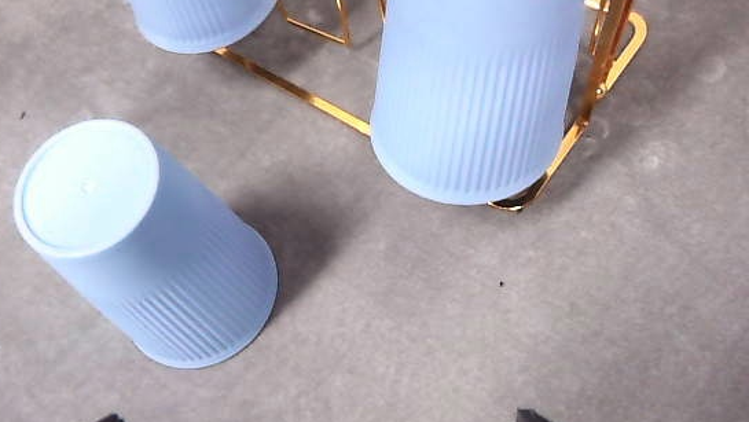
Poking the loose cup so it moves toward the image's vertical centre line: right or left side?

left

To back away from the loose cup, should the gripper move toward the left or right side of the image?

right

